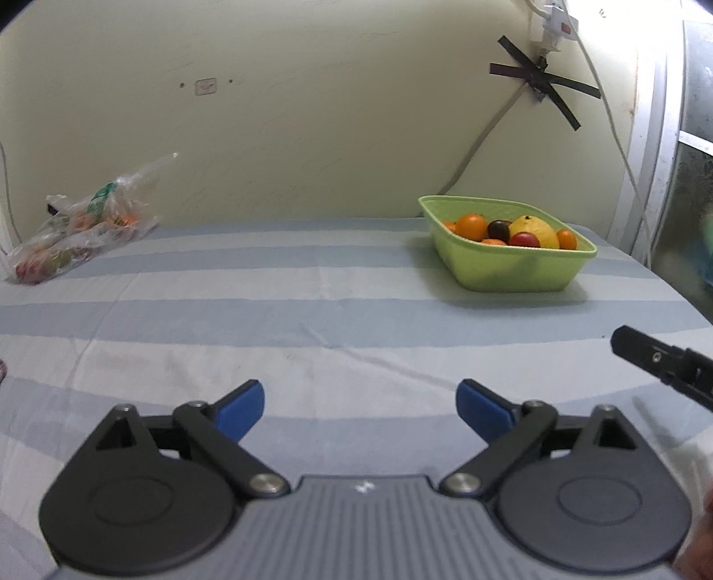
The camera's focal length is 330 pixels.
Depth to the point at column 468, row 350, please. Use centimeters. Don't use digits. Twenty-three centimetres.
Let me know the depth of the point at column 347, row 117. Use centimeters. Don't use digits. Forty-one centimetres.
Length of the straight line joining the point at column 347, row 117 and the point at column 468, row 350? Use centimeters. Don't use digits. Thirty-six centimetres.
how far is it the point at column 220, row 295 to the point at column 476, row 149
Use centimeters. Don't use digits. Forty-two centimetres.
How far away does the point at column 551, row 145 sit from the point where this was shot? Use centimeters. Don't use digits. Forty-five centimetres.
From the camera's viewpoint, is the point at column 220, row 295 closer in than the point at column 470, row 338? No.
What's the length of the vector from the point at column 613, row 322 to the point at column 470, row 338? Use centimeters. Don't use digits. Seventeen centimetres.
